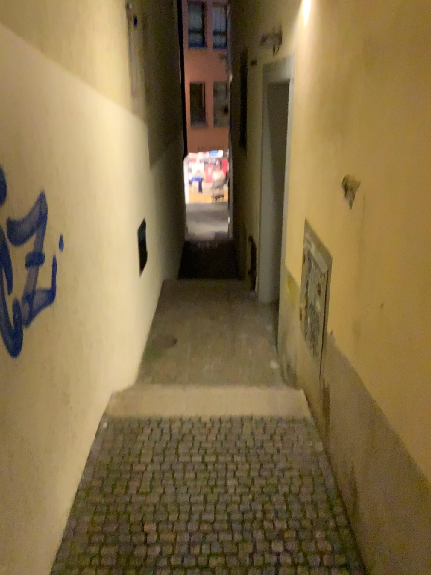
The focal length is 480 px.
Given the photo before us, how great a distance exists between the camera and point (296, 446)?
274cm

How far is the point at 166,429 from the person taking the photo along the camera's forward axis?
2.99 meters

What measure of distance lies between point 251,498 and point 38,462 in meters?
1.07

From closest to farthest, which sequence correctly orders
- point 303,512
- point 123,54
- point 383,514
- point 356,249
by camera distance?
point 383,514 → point 356,249 → point 303,512 → point 123,54

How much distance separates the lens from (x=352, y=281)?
2199 millimetres

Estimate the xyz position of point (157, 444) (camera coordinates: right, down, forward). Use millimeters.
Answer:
(-338, 961, 2814)

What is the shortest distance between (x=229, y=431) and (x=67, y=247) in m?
1.49

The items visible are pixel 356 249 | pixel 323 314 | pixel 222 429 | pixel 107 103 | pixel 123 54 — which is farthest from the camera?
pixel 123 54

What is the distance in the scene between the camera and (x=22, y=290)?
173cm

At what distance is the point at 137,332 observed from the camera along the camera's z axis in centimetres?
459

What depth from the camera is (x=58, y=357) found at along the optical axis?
219cm

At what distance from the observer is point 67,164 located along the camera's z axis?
2.37 m

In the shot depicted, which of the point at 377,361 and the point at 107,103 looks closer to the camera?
the point at 377,361

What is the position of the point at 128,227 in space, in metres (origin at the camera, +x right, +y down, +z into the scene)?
(-0.74, -0.46, 4.09)

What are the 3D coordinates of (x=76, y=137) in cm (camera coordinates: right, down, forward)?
(-74, -77, 255)

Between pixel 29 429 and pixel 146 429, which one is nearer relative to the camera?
pixel 29 429

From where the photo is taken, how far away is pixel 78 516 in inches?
90.7

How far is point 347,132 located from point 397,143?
65 centimetres

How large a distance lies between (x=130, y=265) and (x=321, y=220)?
1.95m

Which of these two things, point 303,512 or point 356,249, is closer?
point 356,249

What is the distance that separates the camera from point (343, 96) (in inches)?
90.6

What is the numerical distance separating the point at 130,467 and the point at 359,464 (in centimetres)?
122

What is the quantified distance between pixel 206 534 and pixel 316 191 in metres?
1.99
